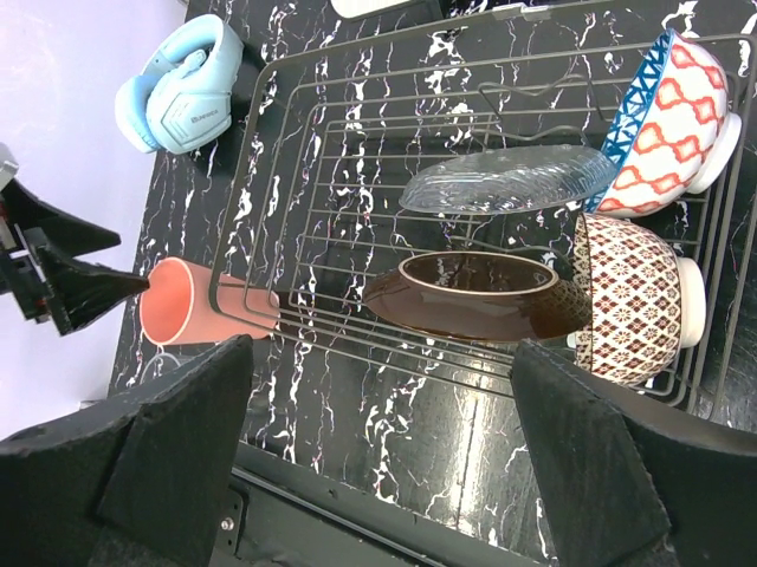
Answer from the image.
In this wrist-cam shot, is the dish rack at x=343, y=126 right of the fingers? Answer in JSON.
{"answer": false}

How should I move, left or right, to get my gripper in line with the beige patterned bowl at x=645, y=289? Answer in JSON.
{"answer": "right"}

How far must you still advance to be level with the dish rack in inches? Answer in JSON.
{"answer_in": 16.0}

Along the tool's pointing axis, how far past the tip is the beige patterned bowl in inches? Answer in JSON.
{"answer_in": 2.9}

